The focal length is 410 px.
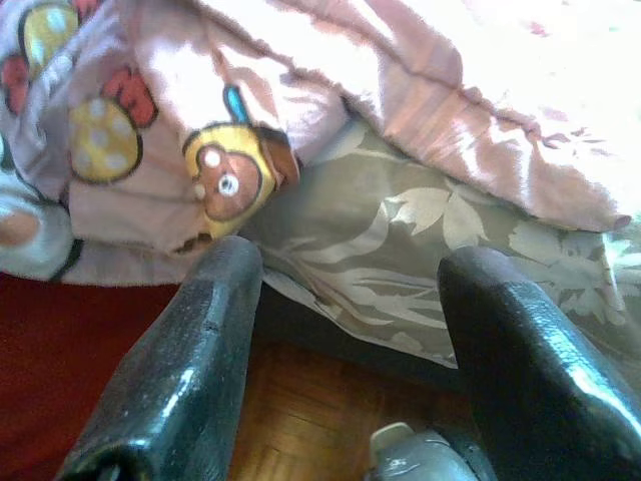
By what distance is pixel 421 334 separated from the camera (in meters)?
0.400

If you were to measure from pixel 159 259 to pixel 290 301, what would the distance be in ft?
0.541

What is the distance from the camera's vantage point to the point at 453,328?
9.5cm

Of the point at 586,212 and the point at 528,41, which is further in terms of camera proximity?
the point at 528,41

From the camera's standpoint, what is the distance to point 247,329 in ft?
0.267

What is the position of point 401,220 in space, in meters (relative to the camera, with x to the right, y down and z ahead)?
(0.062, -0.014, 0.302)

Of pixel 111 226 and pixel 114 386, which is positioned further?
pixel 111 226

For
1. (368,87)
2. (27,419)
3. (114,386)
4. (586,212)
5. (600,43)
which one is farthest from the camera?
(27,419)

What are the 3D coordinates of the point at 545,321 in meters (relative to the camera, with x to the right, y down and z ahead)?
(0.036, 0.013, 0.064)

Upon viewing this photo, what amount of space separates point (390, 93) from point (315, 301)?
0.749 ft

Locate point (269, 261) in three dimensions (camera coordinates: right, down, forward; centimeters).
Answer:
(-4.8, 2.1, 39.7)

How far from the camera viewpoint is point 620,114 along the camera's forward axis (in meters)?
0.279

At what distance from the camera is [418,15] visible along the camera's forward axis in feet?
0.929

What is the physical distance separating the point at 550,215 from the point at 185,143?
0.802 feet

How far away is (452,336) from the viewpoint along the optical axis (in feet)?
0.316

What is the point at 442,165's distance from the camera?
286 millimetres

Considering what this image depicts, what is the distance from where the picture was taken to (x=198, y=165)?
0.264 metres

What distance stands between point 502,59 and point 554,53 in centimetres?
5.2

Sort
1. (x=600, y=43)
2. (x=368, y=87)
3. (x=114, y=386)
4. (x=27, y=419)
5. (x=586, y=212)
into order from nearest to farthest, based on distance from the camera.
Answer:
(x=114, y=386), (x=586, y=212), (x=368, y=87), (x=600, y=43), (x=27, y=419)

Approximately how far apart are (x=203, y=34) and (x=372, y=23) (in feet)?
0.393

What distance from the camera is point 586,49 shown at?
0.319 m

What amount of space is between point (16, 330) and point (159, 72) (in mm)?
285

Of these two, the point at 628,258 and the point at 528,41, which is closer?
the point at 628,258
